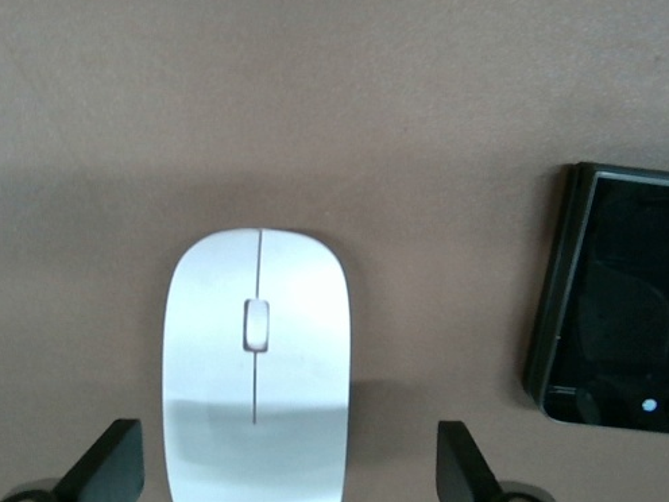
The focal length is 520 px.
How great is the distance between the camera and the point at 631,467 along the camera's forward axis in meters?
0.184

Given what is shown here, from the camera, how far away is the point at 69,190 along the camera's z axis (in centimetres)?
16.1

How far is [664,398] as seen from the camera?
6.42 inches

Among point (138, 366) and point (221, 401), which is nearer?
point (221, 401)

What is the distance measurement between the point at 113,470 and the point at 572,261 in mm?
140

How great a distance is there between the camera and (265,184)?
0.162 metres

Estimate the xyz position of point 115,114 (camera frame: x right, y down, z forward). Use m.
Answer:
(-0.067, -0.042, 0.157)

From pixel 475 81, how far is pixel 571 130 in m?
0.033

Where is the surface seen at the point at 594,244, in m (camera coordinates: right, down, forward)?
(0.076, -0.002, 0.155)

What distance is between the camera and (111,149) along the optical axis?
0.159 metres

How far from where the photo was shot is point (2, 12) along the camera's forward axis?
0.151m

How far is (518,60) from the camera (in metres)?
0.156

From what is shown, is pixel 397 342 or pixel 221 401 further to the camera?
pixel 397 342

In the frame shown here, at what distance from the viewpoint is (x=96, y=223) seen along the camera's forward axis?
164 millimetres

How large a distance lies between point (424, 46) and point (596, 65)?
0.170ft

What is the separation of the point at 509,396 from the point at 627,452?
4.8cm

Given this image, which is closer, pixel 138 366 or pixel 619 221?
pixel 619 221

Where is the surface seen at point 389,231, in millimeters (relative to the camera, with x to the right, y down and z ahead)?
(17, -6, 166)

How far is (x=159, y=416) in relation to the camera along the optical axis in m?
0.178

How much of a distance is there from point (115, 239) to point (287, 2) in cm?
9.0

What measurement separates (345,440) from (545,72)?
125 mm
